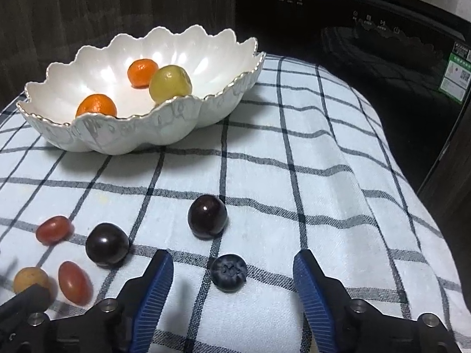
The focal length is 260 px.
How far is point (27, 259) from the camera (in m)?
0.148
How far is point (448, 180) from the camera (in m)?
0.328
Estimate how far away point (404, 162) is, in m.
0.401
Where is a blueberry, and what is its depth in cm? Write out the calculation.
Position in the image: (228, 272)
Opposite edges: (210, 276), (247, 270)
Size in the image = √((247 - 210)² + (276 - 270)²) = 37 px
Physical size ≈ 2.1 cm
Depth = focal length × physical size / size in the image = 260 × 2.1 / 37 = 14.8 cm
